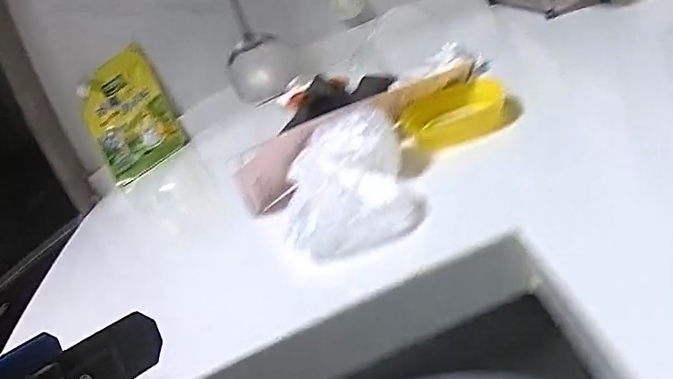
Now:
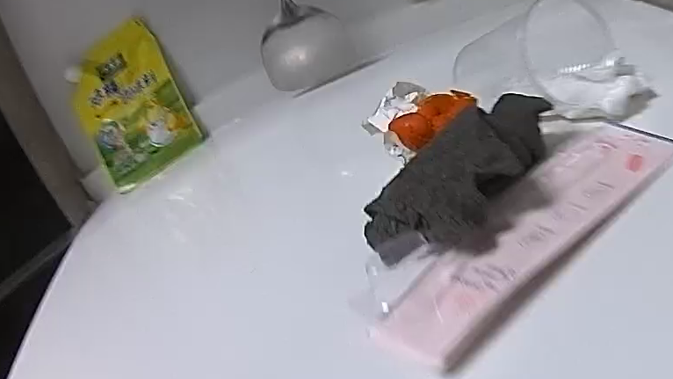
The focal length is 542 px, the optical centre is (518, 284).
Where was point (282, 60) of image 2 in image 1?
[245, 77]
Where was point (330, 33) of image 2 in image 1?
[282, 54]
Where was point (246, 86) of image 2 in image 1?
[219, 99]
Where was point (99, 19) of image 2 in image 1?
[104, 47]
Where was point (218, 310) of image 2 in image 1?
[179, 231]
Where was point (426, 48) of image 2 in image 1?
[356, 62]
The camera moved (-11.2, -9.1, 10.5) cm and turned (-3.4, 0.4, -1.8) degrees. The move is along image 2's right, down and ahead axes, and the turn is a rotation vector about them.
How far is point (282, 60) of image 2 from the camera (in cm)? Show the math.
In image 1: (245, 77)
Lens distortion: too large to triangulate
Depth ≈ 47.9 cm
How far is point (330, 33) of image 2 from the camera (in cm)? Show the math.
In image 1: (282, 54)
Lens distortion: too large to triangulate
Depth ≈ 47.8 cm
